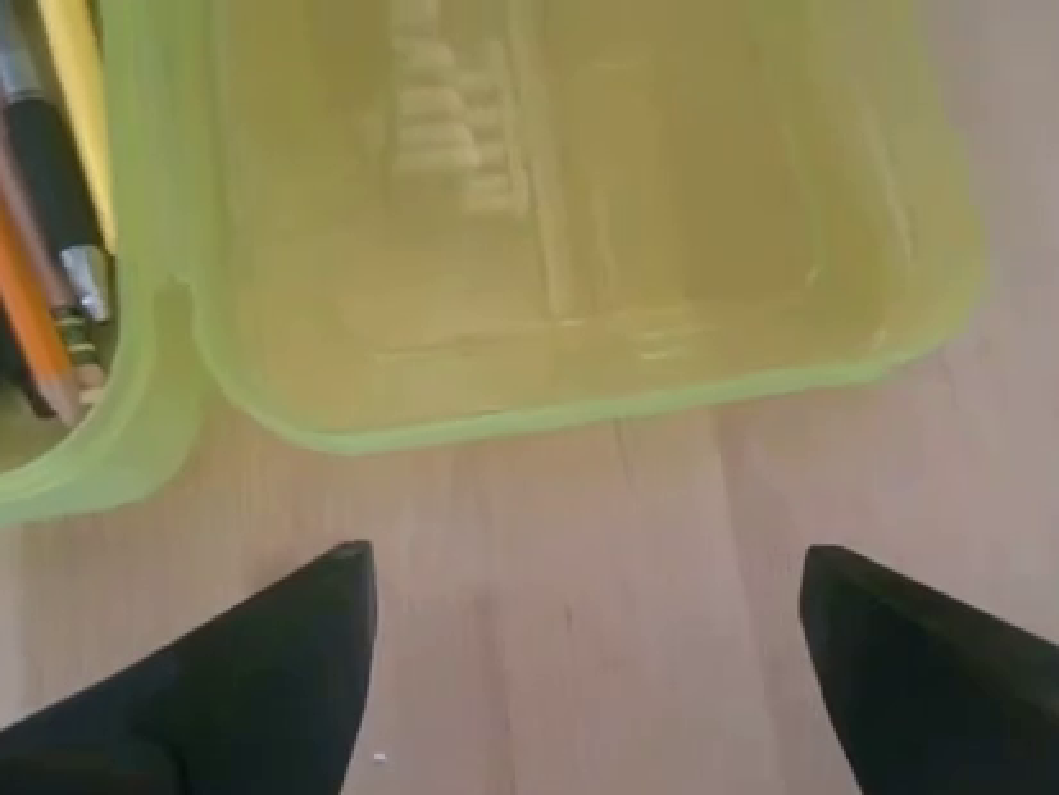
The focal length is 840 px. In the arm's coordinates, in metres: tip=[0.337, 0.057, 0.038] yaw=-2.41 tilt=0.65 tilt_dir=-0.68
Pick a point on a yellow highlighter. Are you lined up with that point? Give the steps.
Yellow highlighter: pixel (70, 39)
Going straight down, the gripper lands at: (602, 628)
Error right in the picture ≈ -0.114 m
Error up in the picture ≈ 0.127 m
Picture right, in the arm's axes = (cos(yaw), sin(yaw)) = (cos(-2.41), sin(-2.41)) = (-0.744, -0.668)
Picture up, in the arm's axes = (-sin(yaw), cos(yaw)) = (0.668, -0.744)
Move = error right * picture right + error up * picture up = -0.114 * (-0.744, -0.668) + 0.127 * (0.668, -0.744) = (0.170, -0.018) m
New position = tip + move = (0.337, 0.057) + (0.170, -0.018) = (0.507, 0.039) m
Distance to move = sqrt(0.170^2 + (-0.018)^2) = 0.171 m
Lined up (within 0.02 m)? 0.171 >= 0.02, so no
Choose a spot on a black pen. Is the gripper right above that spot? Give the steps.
Black pen: pixel (37, 124)
Going straight down, the gripper lands at: (602, 628)
Error right in the picture ≈ -0.119 m
Error up in the picture ≈ 0.105 m
Picture right, in the arm's axes = (cos(yaw), sin(yaw)) = (cos(-2.41), sin(-2.41)) = (-0.744, -0.668)
Picture up, in the arm's axes = (-sin(yaw), cos(yaw)) = (0.668, -0.744)
Move = error right * picture right + error up * picture up = -0.119 * (-0.744, -0.668) + 0.105 * (0.668, -0.744) = (0.159, 0.001) m
New position = tip + move = (0.337, 0.057) + (0.159, 0.001) = (0.496, 0.058) m
Distance to move = sqrt(0.159^2 + 0.001^2) = 0.159 m
Lined up (within 0.02 m)? 0.159 >= 0.02, so no
